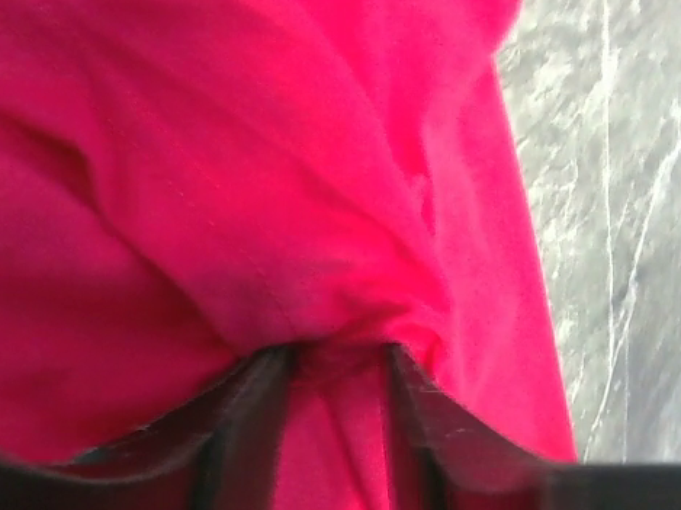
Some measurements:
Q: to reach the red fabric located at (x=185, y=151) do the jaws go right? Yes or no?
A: No.
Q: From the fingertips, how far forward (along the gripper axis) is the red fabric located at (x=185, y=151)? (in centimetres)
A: 1.0 cm.
